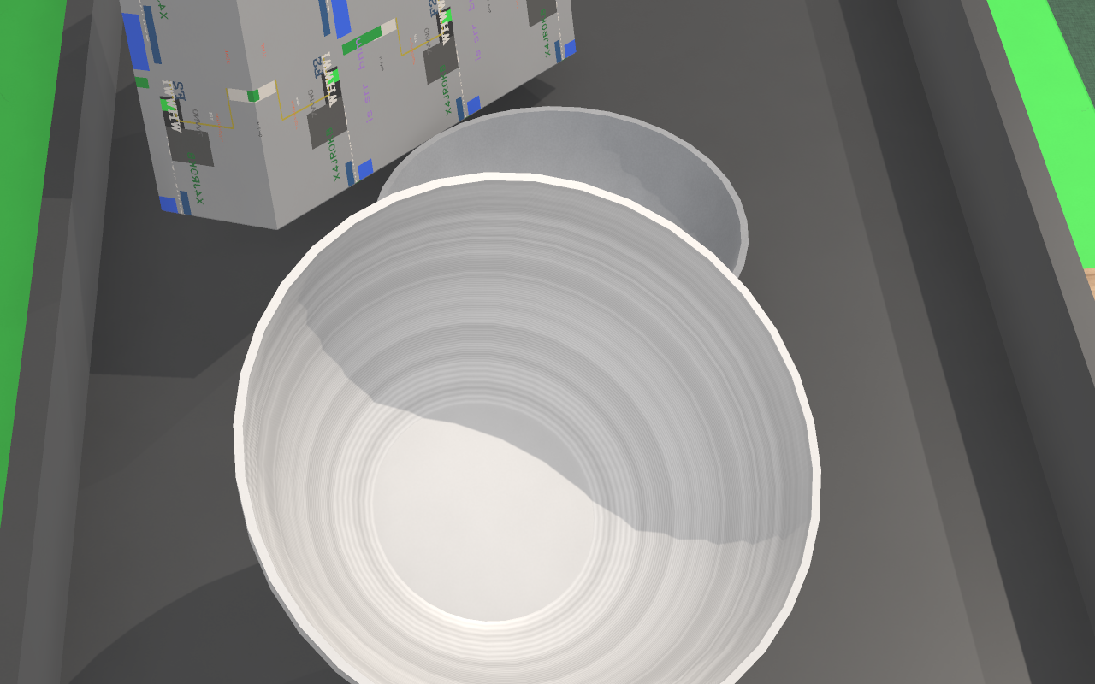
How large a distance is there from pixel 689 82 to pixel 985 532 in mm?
290

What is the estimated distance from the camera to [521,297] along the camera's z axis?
2.615 ft

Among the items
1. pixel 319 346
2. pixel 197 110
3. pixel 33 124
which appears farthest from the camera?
pixel 33 124

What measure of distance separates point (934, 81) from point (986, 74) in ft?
0.288

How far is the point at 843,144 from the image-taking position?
1010 mm

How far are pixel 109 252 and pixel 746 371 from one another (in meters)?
0.312

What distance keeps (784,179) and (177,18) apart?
0.292 metres

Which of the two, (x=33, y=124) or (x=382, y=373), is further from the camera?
(x=33, y=124)

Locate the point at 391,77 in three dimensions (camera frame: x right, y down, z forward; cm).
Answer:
(-6.4, -10.9, 91.1)

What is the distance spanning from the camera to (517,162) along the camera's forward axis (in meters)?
0.954

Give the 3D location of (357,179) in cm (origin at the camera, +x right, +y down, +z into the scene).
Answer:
(-7.8, -6.6, 90.3)

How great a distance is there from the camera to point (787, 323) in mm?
927

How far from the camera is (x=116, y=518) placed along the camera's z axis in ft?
2.764

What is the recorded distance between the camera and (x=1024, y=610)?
82.2 centimetres

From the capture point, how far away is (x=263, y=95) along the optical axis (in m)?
0.847

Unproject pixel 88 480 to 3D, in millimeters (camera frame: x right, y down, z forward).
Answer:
(-178, 53, 856)

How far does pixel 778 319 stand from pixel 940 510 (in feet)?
0.387

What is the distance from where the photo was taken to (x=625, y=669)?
0.757 metres

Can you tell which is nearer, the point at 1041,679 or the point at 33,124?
the point at 1041,679

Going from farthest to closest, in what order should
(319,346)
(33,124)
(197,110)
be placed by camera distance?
(33,124) → (197,110) → (319,346)

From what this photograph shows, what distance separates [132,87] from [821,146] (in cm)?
32.0

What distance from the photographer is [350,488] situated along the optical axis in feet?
2.542
